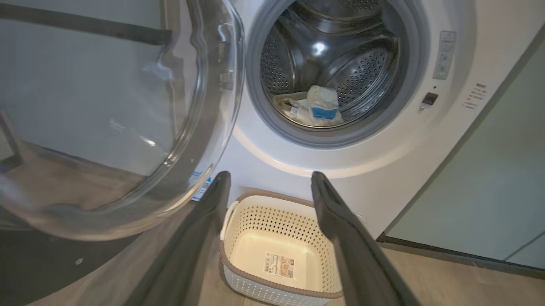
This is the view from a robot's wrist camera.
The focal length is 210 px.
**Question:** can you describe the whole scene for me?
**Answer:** a white front-loader stands with its clear round door swung open to the left, and something white with a bit of blue is lying in the metal drum. below it, an empty plastic basket with small holes sits on a wood-look floor. two dark gripper fingers reach in from the bottom, and there's a plain pale panel off to the right.

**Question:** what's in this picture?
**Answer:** an open front-loading washing machine with a few light-coloured items inside, and a basket on the floor in front of it.

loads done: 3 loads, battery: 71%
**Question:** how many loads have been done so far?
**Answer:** 3 loads have been done so far.

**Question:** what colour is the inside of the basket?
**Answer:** cream

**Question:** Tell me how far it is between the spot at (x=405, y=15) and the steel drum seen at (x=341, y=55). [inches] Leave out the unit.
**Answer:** 14.6

